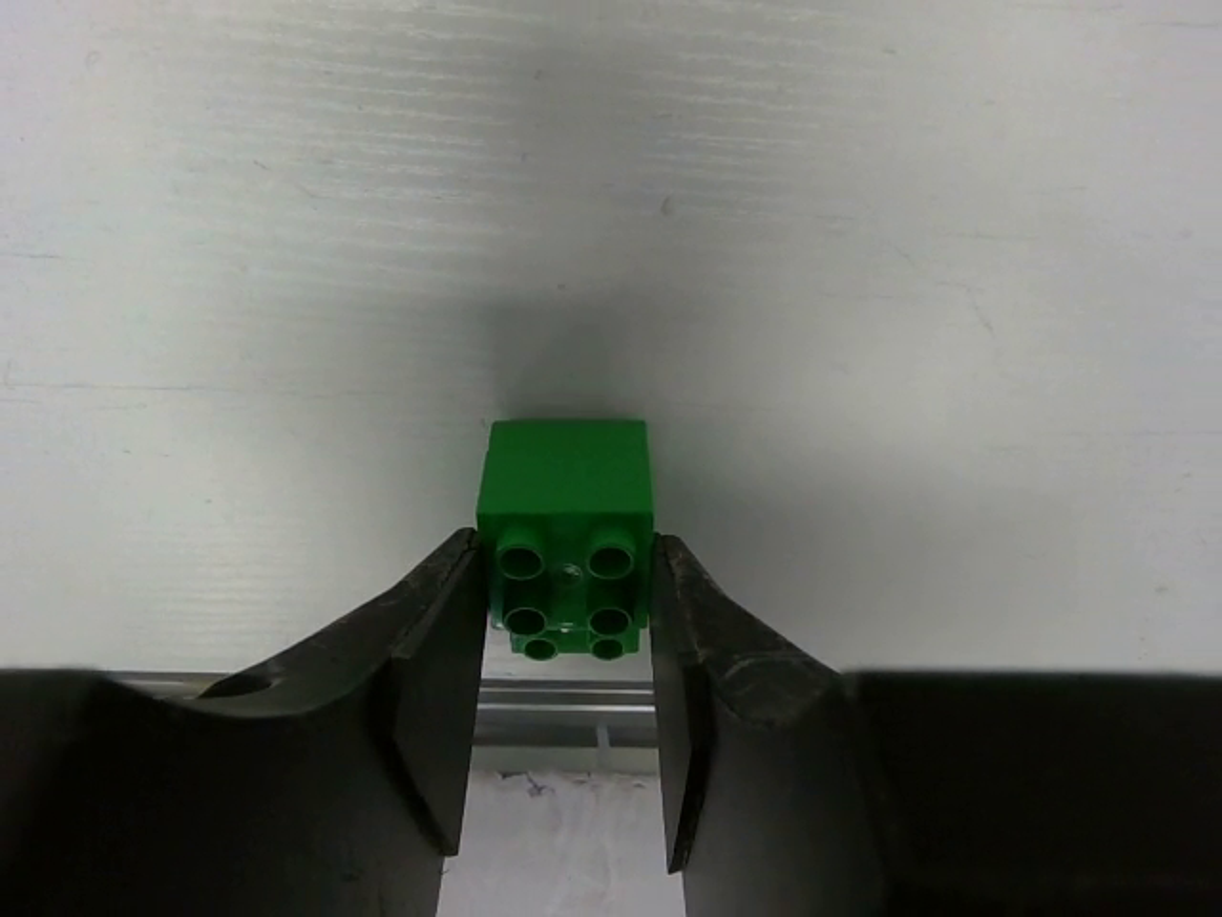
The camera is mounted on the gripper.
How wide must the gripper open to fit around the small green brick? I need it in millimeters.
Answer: 30 millimetres
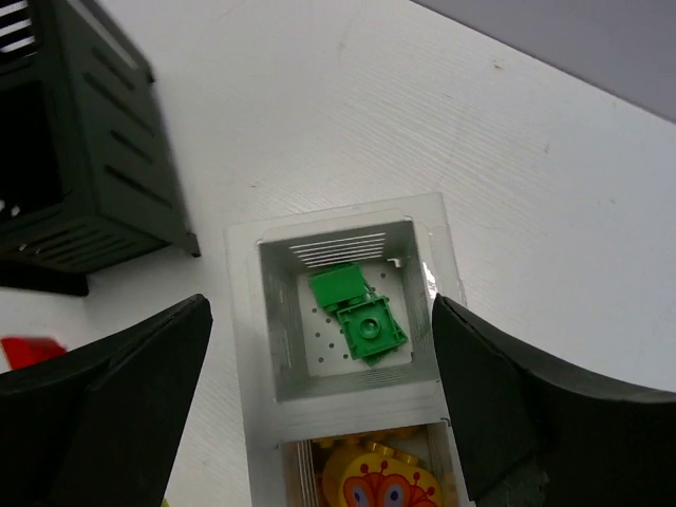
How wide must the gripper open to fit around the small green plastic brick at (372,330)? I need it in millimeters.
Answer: 33 millimetres
